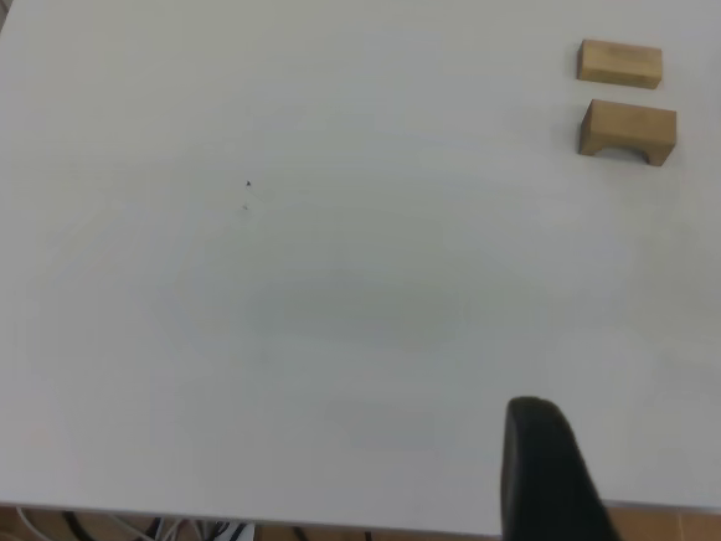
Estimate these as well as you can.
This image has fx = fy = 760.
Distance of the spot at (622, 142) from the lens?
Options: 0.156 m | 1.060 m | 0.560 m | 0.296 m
0.560 m
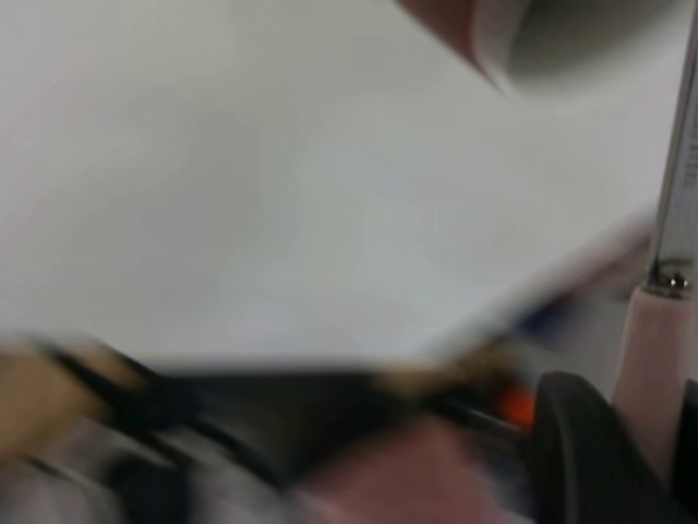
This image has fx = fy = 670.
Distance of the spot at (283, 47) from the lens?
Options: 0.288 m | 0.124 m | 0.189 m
0.288 m
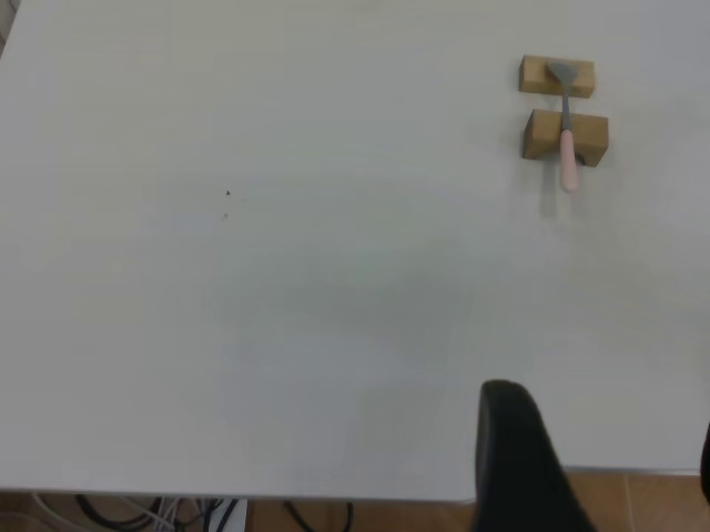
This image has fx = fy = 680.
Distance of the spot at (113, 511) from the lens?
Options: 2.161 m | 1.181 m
1.181 m
